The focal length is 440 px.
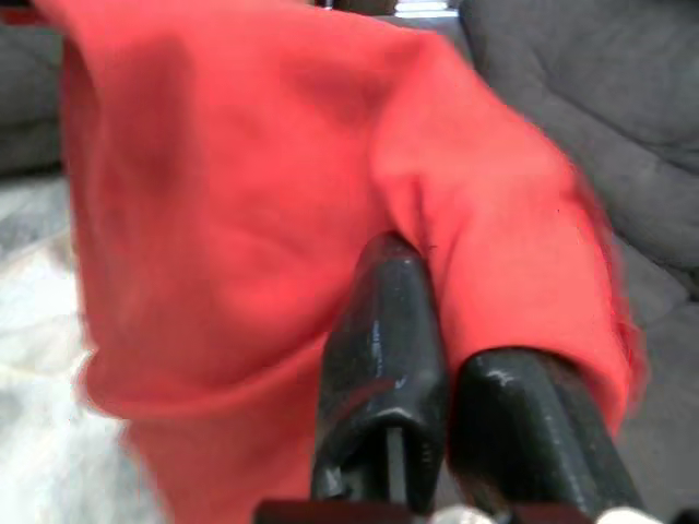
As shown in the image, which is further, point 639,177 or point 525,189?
point 639,177

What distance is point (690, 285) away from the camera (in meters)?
0.63

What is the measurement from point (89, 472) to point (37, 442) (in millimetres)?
106

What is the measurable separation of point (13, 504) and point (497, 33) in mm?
1108

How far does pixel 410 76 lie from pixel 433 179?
0.101ft

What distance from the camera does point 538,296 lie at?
6.2 cm

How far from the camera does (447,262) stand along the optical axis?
2.69 inches

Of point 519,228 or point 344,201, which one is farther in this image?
point 344,201

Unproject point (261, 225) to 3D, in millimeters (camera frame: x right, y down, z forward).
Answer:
(-21, -7, 105)

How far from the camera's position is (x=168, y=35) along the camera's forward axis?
0.341ft

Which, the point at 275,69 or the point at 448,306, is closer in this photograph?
the point at 448,306

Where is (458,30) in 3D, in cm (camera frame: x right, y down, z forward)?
(21.3, -44.6, 86.2)

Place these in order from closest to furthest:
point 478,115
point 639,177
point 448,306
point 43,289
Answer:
point 448,306 → point 478,115 → point 639,177 → point 43,289

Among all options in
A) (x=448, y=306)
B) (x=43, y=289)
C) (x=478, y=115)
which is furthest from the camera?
(x=43, y=289)

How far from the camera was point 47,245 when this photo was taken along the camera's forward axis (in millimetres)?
910

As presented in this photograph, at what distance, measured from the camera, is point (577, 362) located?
5.9cm

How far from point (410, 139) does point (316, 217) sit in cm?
2.9

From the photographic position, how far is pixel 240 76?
10.3 cm

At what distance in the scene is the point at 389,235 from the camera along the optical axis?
0.274 ft

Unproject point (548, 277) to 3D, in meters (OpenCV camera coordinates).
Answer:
(0.029, 0.003, 0.064)

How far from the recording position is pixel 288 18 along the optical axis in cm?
10.2

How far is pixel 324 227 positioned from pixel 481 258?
0.05 metres

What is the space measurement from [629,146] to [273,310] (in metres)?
0.73
